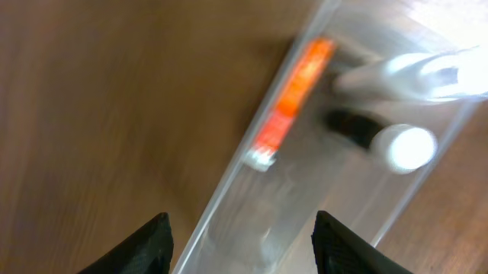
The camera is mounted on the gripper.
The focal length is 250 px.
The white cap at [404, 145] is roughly 4cm across.
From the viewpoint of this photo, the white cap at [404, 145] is 17cm away.
